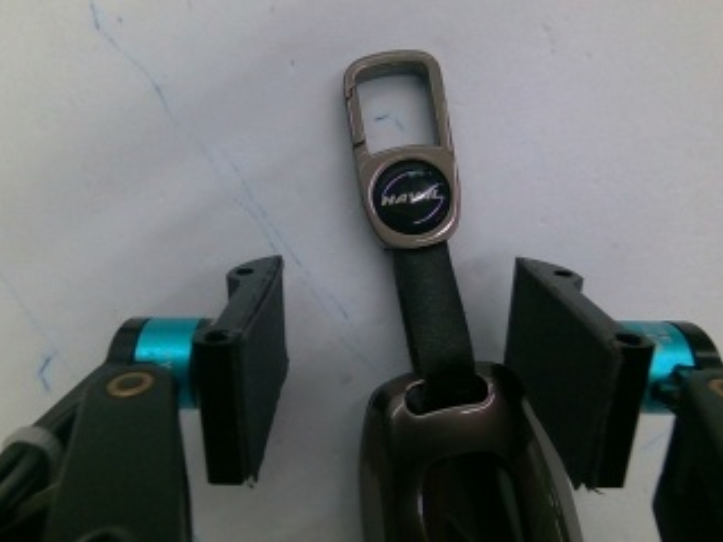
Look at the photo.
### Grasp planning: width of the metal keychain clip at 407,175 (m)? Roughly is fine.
0.02

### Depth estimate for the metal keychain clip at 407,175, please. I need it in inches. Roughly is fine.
4

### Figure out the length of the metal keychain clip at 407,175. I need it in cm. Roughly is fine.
4

